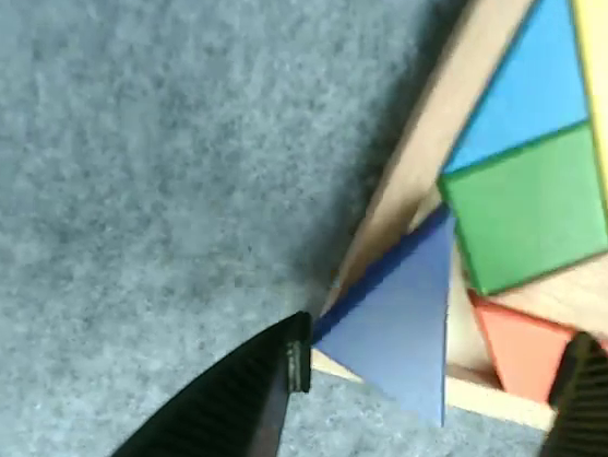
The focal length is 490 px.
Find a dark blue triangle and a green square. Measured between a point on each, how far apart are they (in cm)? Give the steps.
Dark blue triangle: at (402, 317), depth ≈ 11.9 cm
Green square: at (527, 208), depth ≈ 11.9 cm
Difference in the image plane ≈ 4.0 cm
Depth difference = 11.9 - 11.9 = 0.0 cm
Total distance = sqrt(difference in the image plane^2 + depth difference^2) = sqrt(4.0^2 + 0.0^2) = 4.0 cm
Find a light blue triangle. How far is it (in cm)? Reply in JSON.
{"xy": [527, 81], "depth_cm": 10.7}
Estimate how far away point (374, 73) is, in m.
0.113
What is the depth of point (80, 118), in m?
0.113
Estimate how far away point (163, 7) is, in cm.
10.5
